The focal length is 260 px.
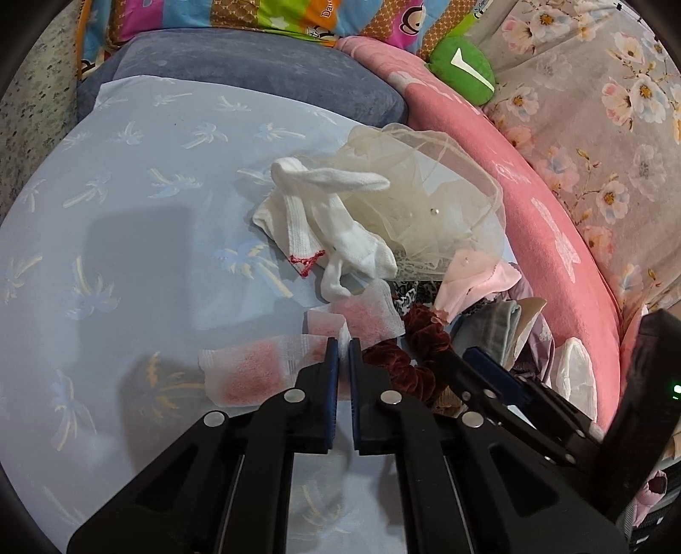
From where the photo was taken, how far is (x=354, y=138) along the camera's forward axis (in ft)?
0.474

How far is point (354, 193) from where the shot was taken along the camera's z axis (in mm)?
158

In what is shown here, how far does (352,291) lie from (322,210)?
0.055 metres

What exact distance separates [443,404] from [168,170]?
274mm

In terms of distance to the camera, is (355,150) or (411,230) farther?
(411,230)

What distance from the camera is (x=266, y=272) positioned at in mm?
169

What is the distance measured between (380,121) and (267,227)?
0.587 metres

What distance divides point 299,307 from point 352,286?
0.122 ft

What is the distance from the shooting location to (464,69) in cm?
78.2

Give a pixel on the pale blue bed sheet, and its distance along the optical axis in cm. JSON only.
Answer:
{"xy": [128, 213], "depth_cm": 13.8}

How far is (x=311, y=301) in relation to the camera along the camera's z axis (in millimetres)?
174

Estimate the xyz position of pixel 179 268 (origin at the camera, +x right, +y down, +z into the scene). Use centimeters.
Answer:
(-10.6, -0.6, 14.2)

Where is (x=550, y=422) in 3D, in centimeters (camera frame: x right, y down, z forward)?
(12.6, 8.8, 10.6)

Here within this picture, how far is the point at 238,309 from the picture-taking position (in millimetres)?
149

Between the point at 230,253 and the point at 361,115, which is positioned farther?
the point at 361,115

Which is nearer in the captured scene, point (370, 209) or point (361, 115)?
point (370, 209)

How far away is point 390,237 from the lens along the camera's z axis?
0.173 m

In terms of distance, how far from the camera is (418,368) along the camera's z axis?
0.533ft

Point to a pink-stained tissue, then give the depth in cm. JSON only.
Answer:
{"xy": [255, 370], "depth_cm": 12.7}
